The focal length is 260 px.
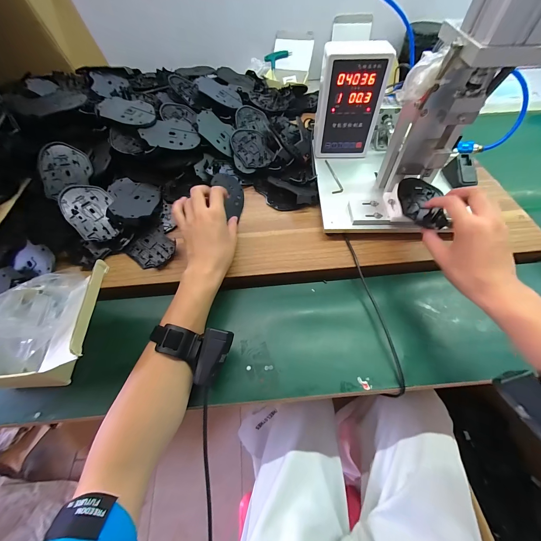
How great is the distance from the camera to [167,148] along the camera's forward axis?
1.629 ft

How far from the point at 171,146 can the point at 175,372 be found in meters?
0.42

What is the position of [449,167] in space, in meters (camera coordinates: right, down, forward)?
(0.349, -0.201, 0.500)

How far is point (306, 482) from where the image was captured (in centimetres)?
39.8

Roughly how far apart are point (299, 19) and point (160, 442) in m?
1.21

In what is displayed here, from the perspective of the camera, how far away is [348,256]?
430 millimetres

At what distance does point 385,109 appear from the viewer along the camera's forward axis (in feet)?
1.75

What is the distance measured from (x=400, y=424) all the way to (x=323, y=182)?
1.508 feet

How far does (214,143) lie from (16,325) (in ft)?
1.46

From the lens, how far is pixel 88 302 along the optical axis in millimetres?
290

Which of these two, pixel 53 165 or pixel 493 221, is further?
pixel 53 165

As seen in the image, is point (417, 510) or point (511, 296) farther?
point (417, 510)

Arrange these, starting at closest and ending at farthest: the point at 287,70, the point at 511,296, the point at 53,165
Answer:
the point at 511,296 < the point at 53,165 < the point at 287,70

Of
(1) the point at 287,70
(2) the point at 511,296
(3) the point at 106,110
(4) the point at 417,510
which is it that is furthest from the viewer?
(1) the point at 287,70

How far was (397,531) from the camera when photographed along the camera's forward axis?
0.37 meters

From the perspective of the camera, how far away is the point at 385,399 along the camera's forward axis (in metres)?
0.47

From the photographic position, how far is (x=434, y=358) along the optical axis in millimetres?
380

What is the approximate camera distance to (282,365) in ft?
1.19

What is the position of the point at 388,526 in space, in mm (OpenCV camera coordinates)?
(172, 374, 376)

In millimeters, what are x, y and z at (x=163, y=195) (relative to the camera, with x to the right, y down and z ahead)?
(-201, -142, 484)

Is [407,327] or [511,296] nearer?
[511,296]

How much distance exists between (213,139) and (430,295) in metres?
0.51

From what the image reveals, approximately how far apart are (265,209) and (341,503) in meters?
0.53
